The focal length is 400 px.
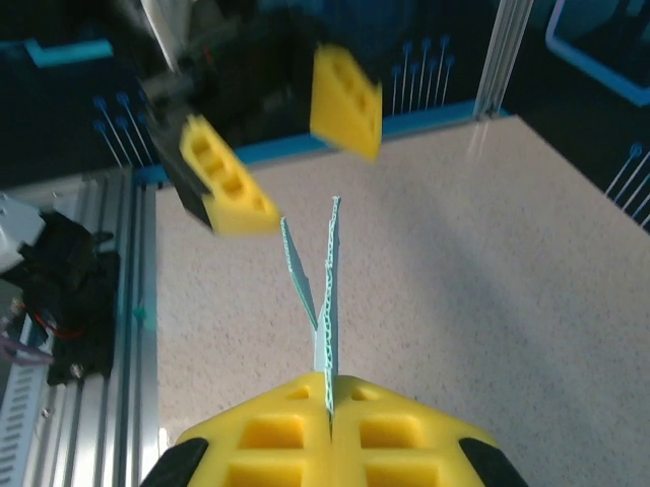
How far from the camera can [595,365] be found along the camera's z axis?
0.452m

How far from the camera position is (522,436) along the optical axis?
407 millimetres

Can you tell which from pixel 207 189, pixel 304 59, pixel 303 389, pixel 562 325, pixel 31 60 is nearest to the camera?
pixel 303 389

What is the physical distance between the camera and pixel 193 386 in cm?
45.7

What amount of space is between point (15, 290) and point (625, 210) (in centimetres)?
91.4

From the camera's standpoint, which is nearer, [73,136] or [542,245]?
[542,245]

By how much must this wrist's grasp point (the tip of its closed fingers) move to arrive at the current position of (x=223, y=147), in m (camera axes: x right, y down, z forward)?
(-0.050, -0.082, 0.096)

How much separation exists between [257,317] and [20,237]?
0.267 meters

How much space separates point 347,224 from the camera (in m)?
0.613

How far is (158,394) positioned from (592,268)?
0.581 meters

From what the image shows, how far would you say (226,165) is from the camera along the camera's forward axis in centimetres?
19.0

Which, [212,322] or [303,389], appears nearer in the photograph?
[303,389]

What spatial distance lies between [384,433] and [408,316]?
0.445 meters

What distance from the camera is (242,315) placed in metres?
0.516

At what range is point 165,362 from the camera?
0.477 meters

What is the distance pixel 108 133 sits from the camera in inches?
26.72

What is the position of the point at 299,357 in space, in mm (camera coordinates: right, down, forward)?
(-33, 132, 476)

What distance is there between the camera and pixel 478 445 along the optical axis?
0.198ft

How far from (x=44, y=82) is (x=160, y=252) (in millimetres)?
312

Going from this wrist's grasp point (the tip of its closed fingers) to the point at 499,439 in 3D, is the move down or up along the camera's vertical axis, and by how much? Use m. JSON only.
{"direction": "down", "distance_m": 0.164}

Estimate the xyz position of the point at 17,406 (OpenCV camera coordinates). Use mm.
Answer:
(-352, 181, 449)

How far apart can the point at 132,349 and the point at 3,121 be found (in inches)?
17.24

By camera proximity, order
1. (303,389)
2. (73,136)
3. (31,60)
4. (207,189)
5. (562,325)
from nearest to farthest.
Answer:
(303,389), (207,189), (562,325), (31,60), (73,136)

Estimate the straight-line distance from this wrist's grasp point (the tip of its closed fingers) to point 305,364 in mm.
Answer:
392

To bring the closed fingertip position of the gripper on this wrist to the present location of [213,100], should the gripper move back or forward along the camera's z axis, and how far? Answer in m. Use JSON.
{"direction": "forward", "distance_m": 0.125}

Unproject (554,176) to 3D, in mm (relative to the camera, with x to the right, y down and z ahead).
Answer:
(384, -121, 666)

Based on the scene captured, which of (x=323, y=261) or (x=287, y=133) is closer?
(x=323, y=261)
